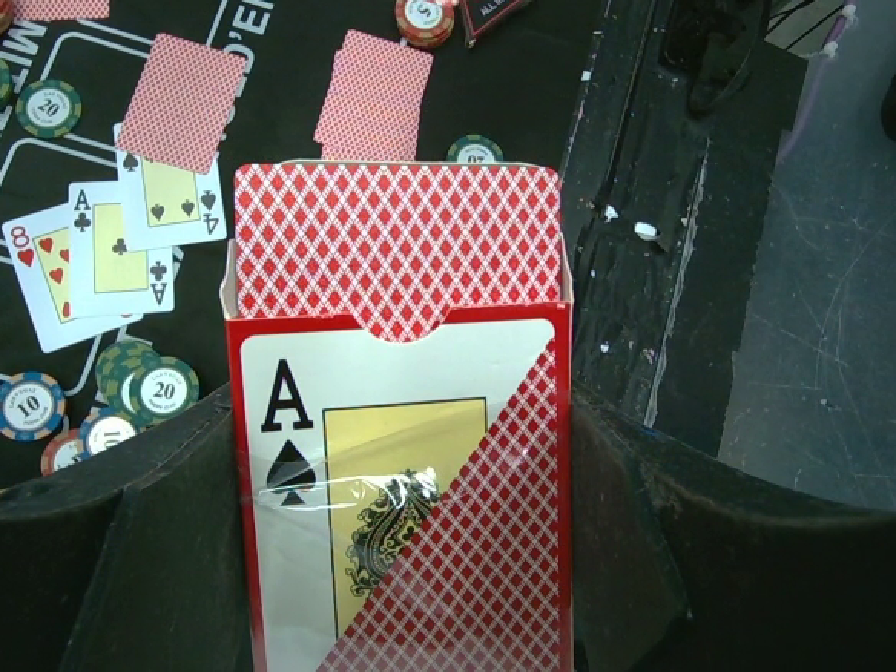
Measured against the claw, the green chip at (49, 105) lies left.
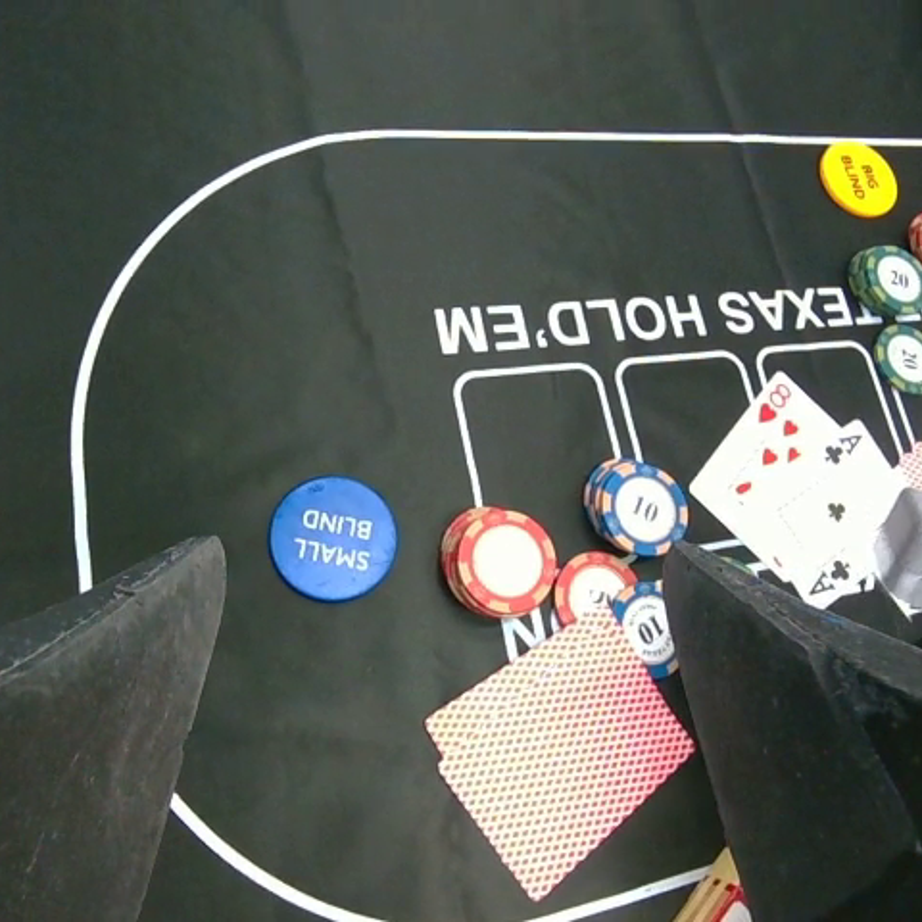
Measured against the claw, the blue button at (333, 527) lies left.
